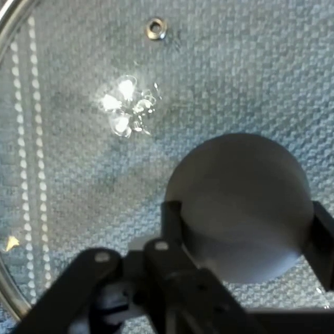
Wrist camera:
For a two-finger grasp, how wide is the dark knob located at (241,204)?
Answer: 52 mm
